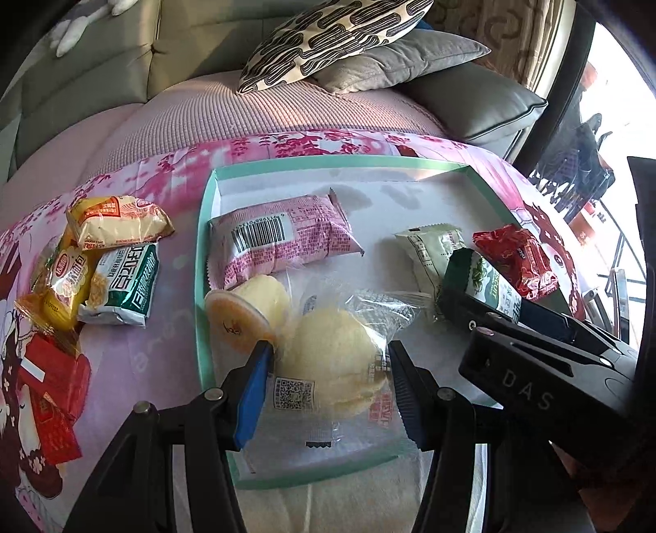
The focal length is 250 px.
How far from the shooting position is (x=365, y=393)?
0.095m

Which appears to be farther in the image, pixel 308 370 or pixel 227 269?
pixel 227 269

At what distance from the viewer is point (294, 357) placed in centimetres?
9.9

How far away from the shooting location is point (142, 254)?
0.142m

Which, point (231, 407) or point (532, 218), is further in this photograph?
point (532, 218)

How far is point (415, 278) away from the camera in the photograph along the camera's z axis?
179 millimetres

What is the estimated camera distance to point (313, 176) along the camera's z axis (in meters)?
0.223

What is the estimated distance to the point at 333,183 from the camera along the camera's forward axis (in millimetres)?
232

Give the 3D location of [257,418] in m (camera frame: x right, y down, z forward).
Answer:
(-0.026, 0.051, 0.082)

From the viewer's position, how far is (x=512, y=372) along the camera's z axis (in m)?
0.062

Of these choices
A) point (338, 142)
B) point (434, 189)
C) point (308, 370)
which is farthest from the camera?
point (338, 142)

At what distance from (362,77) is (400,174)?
0.295 metres

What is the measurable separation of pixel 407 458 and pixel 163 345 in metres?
0.167

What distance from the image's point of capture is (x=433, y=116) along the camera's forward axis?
1.341ft

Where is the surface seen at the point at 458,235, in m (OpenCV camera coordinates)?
(0.110, -0.039, 0.187)

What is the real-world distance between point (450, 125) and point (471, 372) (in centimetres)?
51.1

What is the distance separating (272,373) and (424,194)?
0.235 metres

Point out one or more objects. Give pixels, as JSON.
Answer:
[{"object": "clear-wrapped round bun", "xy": [332, 369]}]
